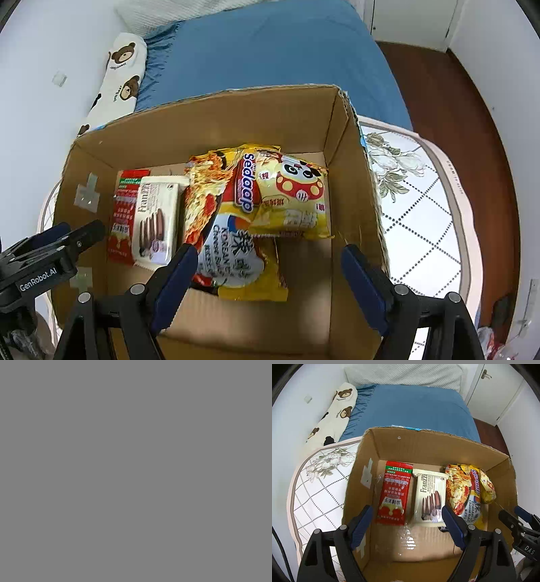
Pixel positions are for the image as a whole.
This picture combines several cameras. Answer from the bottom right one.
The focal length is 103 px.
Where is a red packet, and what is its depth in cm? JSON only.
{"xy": [395, 493], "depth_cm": 19.2}
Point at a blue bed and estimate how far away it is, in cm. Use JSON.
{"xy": [414, 411], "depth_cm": 68.2}
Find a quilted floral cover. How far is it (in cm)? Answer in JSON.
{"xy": [320, 479], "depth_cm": 18.4}
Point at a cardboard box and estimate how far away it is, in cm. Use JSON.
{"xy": [365, 471], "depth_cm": 15.2}
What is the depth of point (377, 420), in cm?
66.4
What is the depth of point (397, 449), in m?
0.178
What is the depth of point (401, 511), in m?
0.183
